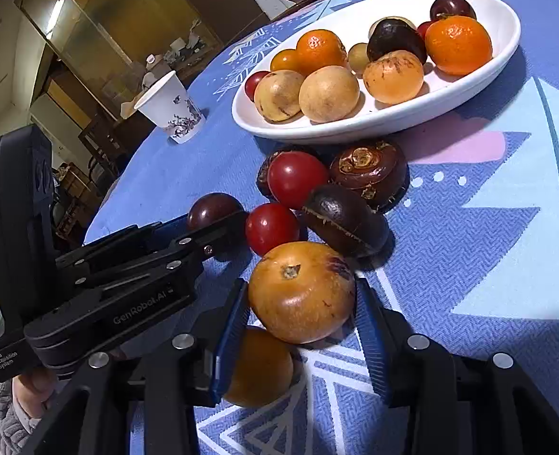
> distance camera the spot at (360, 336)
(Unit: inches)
The spot at (360, 336) sits about 4.0 in away.
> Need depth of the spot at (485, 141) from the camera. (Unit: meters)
Around 0.126 m.
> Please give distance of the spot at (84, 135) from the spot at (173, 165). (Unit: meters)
About 1.819 m apart.
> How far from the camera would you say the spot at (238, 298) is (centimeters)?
Around 10.9 cm.
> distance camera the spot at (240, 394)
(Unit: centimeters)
10.2 cm from the camera.
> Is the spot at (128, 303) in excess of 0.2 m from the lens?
Nope.
